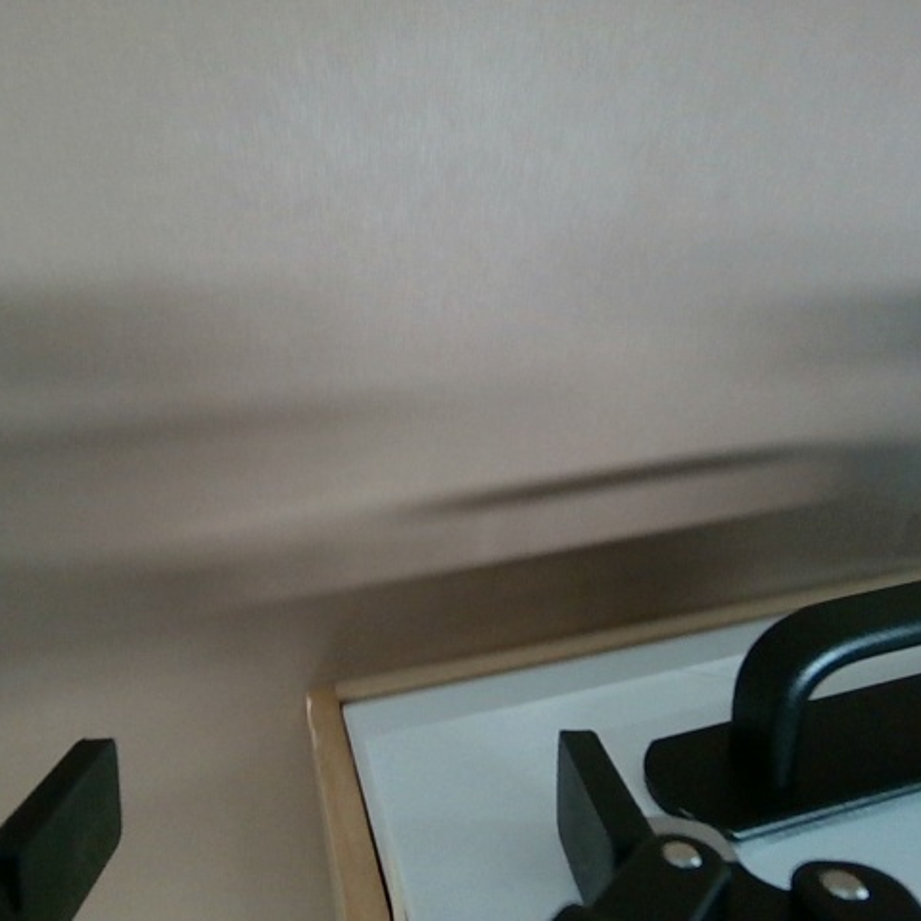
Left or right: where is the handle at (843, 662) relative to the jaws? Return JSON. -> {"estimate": "right"}
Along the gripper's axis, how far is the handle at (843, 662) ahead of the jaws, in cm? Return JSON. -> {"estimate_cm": 5.4}
